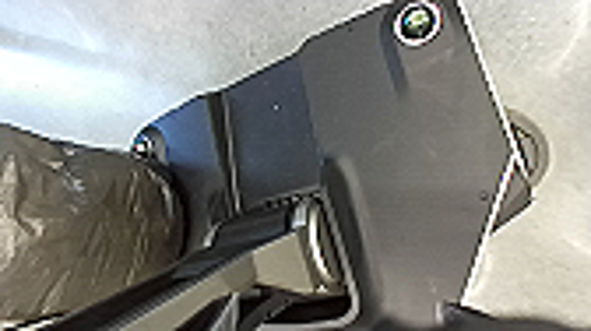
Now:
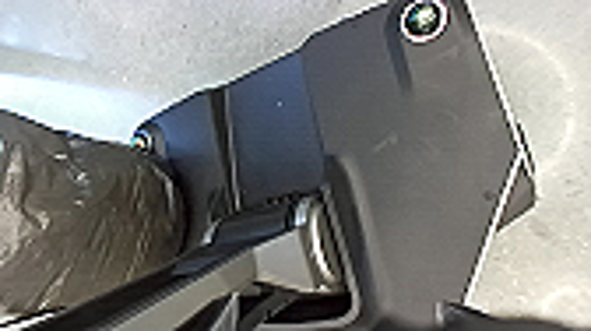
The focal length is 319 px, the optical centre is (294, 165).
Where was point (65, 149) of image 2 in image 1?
[60, 158]
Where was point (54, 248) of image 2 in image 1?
[51, 254]
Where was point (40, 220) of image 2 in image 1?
[34, 227]
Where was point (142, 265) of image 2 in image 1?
[142, 269]
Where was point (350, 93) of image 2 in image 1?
[345, 96]
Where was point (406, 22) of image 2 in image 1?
[400, 26]
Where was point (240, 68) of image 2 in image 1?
[242, 71]
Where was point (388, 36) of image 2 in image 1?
[384, 40]
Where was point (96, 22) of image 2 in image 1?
[102, 28]
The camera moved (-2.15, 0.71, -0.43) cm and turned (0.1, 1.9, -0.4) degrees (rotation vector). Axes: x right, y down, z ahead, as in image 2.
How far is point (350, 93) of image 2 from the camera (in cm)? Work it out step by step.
In image 1: (345, 96)
Lens distortion: small
Without the rotation = (345, 96) rotated by (-0.1, -1.9, 0.4) degrees = (335, 97)
Disparity in x = 335 - 350 = -15 px
Pixels from centre = 335 - 294 = 41 px
Depth = (focal length · move right - pixels from centre · move ahead) / disparity = (319 · (-2.15) - 41 · (-0.43)) / (-15) = (-685.85 - (-17.63)) / (-15) = -668.22 / (-15) = 44.5 cm
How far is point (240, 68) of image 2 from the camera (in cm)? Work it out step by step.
In image 1: (242, 71)
Lens distortion: small
Without the rotation = (242, 71) rotated by (-0.1, -1.9, 0.4) degrees = (232, 71)
Disparity in x = 232 - 240 = -8 px, too small to triangulate
Estimated depth ≈ 82.5 cm
